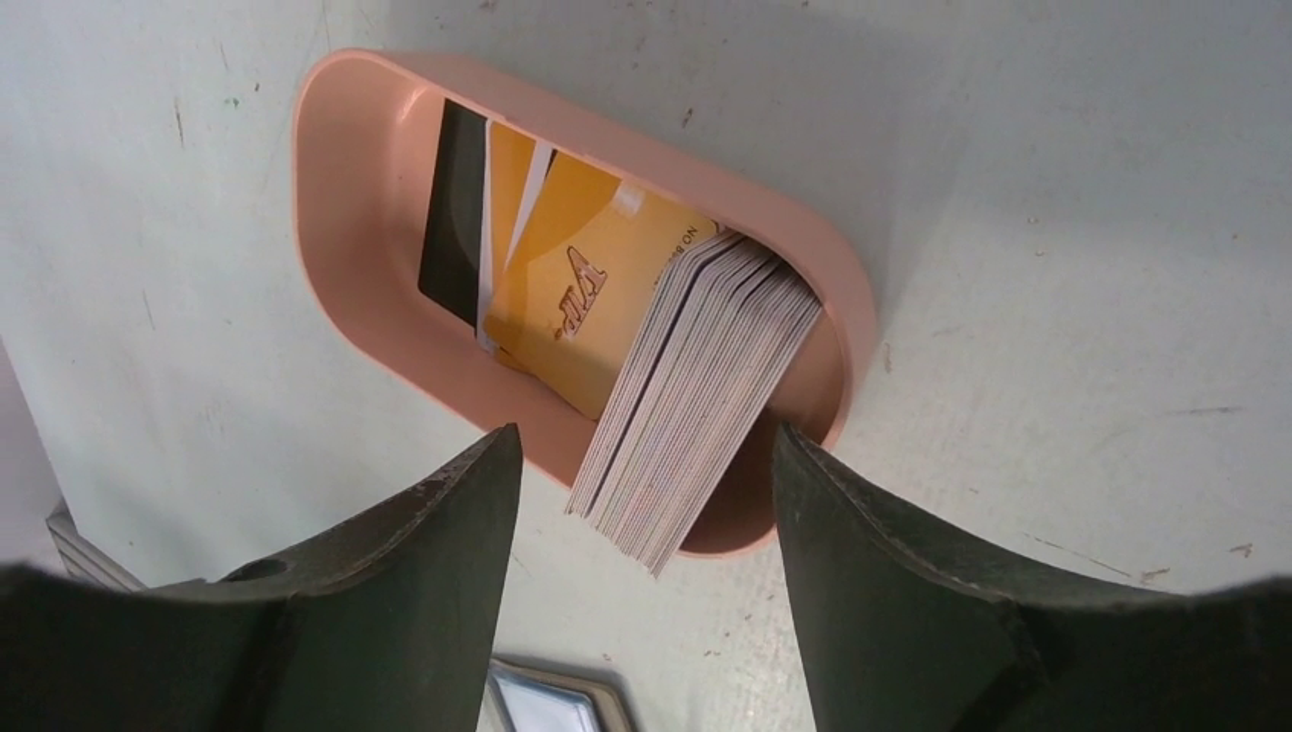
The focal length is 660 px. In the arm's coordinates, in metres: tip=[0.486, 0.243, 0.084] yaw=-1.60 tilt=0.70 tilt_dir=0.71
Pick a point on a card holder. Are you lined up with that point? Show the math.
Card holder: at (374, 95)
Going straight down, the gripper lands at: (683, 407)
Offset right in the picture ≈ -0.128 m
Offset up in the picture ≈ 0.072 m
Picture right, in the arm's axes = (cos(yaw), sin(yaw)) = (cos(-1.60), sin(-1.60)) = (-0.029, -1.000)
Picture up, in the arm's axes = (-sin(yaw), cos(yaw)) = (1.000, -0.029)
Move = offset right · picture right + offset up · picture up = -0.128 · (-0.029, -1.000) + 0.072 · (1.000, -0.029) = (0.076, 0.126) m
New position = tip + move = (0.486, 0.243) + (0.076, 0.126) = (0.562, 0.369) m
Distance to move = √(0.076² + 0.126²) = 0.147 m
Lined up (within 0.02 m)? 0.147 ≥ 0.02, so no
